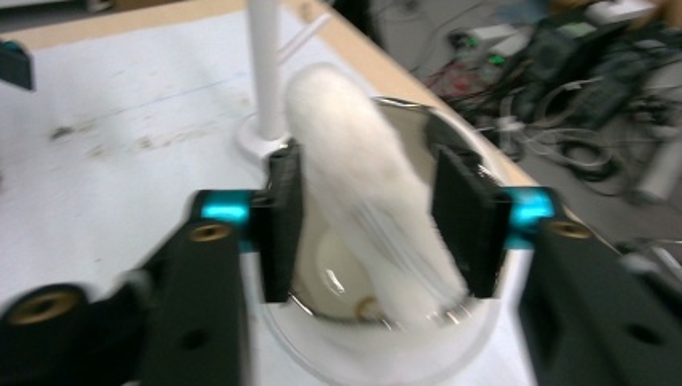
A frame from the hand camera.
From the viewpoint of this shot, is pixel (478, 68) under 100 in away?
Yes
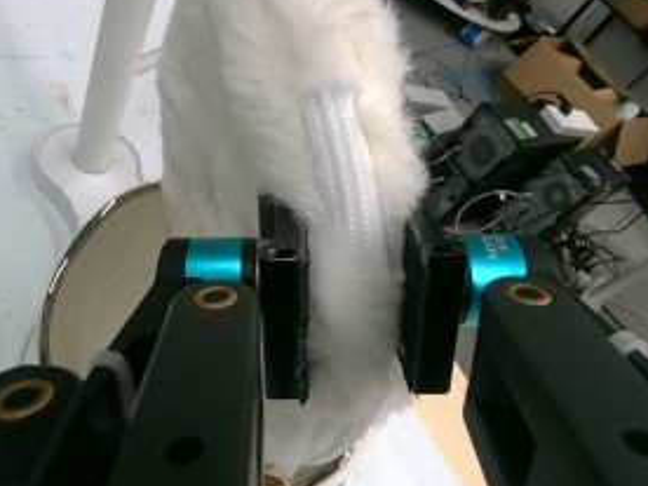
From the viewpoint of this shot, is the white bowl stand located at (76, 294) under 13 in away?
Yes
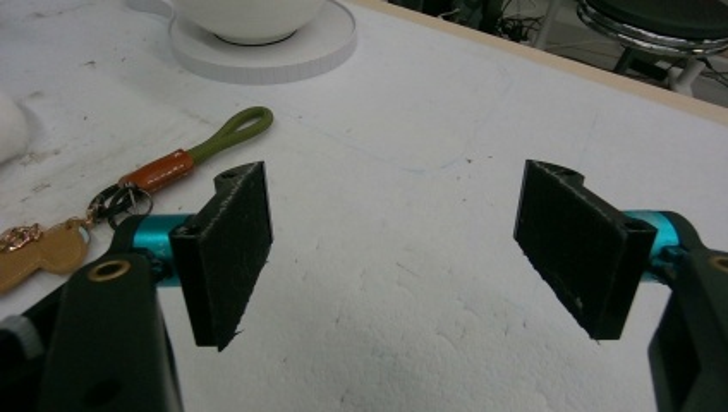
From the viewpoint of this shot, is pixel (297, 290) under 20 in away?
Yes
